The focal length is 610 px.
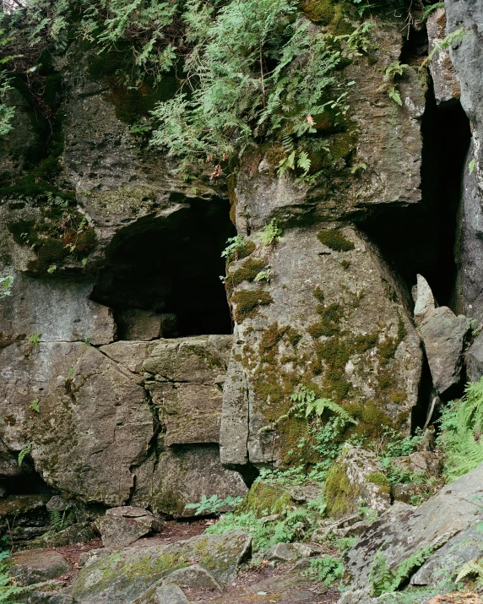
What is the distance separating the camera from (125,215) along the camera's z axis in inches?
383

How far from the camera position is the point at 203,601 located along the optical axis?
4738mm

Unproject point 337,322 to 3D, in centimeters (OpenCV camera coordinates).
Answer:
(122, 26, 779)

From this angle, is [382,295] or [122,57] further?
[122,57]

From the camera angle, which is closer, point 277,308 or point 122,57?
point 277,308

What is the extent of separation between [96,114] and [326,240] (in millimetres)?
4778

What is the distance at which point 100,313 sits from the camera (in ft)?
34.3

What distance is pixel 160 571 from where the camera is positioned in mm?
6059

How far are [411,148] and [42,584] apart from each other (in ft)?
23.5

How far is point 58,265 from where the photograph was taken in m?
10.1

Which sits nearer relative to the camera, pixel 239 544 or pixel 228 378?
pixel 239 544

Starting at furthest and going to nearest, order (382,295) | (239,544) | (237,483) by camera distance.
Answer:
(237,483), (382,295), (239,544)

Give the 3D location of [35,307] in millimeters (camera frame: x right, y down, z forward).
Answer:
(-3569, 102, 10562)

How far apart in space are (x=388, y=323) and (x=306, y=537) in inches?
119

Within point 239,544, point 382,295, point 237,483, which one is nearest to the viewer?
point 239,544

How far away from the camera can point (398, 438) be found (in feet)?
23.8

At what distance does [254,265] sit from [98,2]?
19.2 ft

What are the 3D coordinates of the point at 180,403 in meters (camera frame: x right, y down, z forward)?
(-0.98, 1.62, 9.78)

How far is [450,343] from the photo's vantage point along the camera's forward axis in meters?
7.52

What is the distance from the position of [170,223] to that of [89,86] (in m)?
2.72

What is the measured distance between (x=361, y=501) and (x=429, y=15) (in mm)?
6041

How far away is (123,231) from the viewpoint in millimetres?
9852

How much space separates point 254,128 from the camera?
27.8ft
